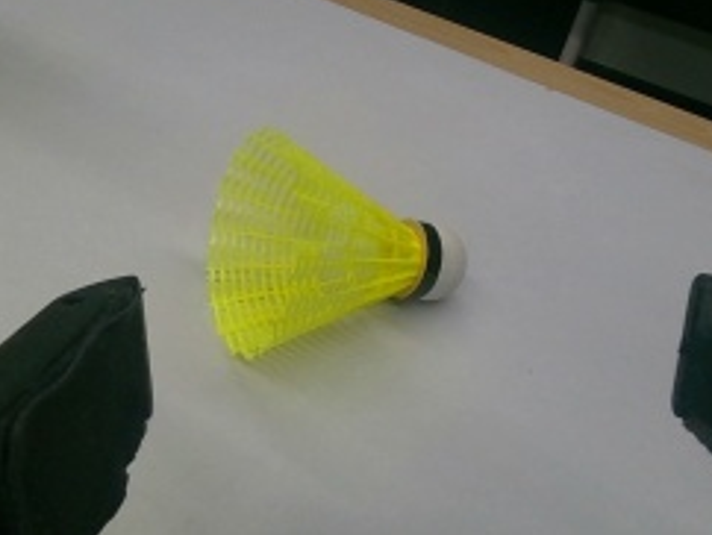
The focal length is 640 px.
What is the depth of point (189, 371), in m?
0.18
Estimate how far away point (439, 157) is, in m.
0.30
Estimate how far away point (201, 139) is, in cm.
27.3
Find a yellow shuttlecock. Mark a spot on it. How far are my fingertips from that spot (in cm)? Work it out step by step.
Where the fingertips would meet: pixel (404, 313), depth ~ 11.2 cm
Yellow shuttlecock: pixel (298, 283), depth ~ 21.0 cm
Ahead = object depth - fingertip depth = 21.0 - 11.2 = 9.8 cm
Right of the fingertips ~ -2.7 cm
Down from the fingertips ~ -0.3 cm
Total distance = sqrt(ahead**2 + right**2 + down**2) = sqrt(9.8**2 + (-2.7)**2 + (-0.3)**2) = 10.2 cm
